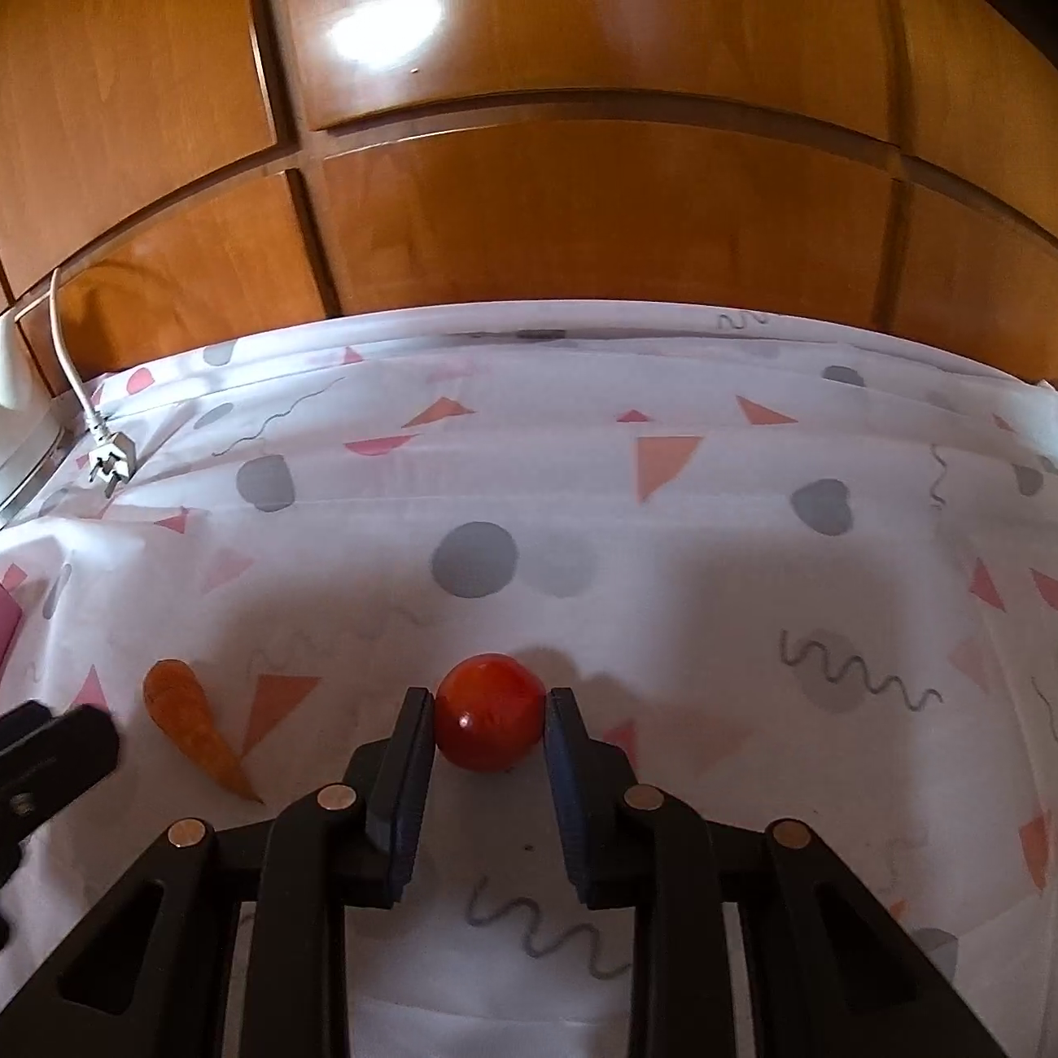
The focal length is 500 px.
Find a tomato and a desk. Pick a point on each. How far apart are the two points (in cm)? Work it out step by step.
Tomato: pixel (491, 721), depth ≈ 11.0 cm
Desk: pixel (744, 505), depth ≈ 17.1 cm
Gap in the image plane ≈ 11.2 cm
Depth gap = 17.1 − 11.0 = 6.1 cm
Distance = √(gap in the image plane² + depth gap²) = √(11.2² + 6.1²) = 12.8 cm
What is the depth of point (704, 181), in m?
0.205
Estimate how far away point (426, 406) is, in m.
0.245
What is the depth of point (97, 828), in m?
0.112
